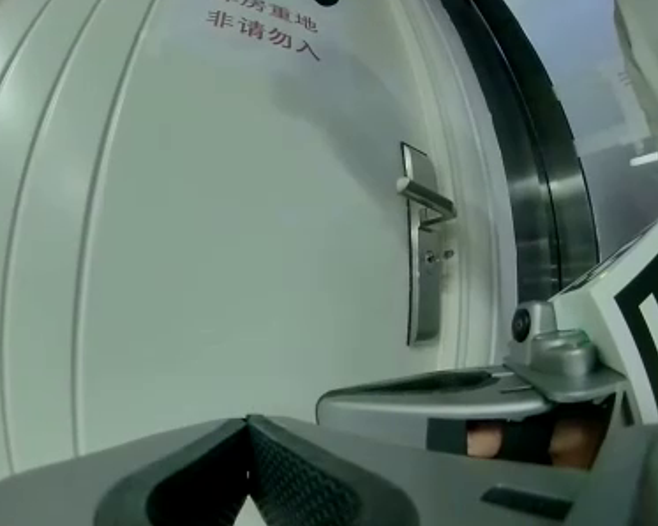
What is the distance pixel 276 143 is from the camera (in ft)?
1.036

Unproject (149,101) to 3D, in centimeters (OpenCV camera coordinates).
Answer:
(-18.4, -19.0, 23.0)

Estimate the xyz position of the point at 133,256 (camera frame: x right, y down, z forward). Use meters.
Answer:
(-0.180, -0.010, 0.204)

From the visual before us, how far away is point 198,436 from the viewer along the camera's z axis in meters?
0.073

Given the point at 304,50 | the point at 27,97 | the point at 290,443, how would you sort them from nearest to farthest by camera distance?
the point at 290,443
the point at 27,97
the point at 304,50

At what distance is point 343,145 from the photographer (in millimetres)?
382

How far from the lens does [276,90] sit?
1.080 feet

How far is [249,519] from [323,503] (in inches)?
11.24

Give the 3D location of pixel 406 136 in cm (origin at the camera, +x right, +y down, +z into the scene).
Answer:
(14.5, -22.1, 47.5)

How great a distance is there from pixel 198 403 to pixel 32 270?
0.693ft

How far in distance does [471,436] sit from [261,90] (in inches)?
15.39

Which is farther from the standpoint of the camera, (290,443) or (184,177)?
(184,177)

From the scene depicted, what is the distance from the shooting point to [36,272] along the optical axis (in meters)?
0.145

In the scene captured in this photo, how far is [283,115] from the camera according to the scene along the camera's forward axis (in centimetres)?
32.9

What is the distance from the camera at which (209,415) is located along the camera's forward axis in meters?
0.222

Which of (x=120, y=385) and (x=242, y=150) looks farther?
(x=242, y=150)

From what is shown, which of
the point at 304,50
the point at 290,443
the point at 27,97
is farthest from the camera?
the point at 304,50

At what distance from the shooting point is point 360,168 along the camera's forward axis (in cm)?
39.4

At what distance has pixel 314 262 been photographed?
0.324m

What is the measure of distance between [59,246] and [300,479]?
0.883 feet

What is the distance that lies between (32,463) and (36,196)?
0.895 ft

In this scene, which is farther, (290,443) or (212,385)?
(212,385)

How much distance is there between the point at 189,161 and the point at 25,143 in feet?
0.597
